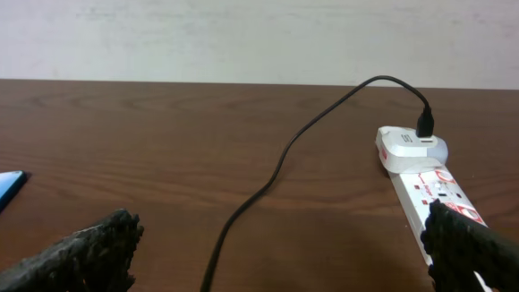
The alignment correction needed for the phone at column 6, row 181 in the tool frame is 33.0 cm left and 13.4 cm down.
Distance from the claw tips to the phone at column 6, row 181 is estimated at 42.0 cm.
